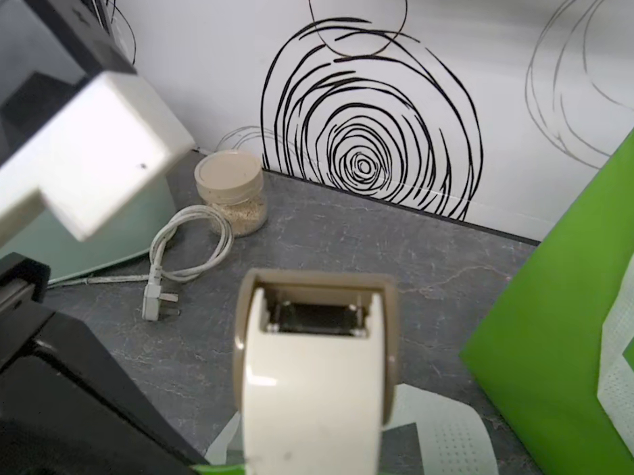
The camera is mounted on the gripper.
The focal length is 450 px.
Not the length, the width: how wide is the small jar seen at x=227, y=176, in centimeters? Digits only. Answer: 6.9
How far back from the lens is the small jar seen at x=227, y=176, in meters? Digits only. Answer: 0.524
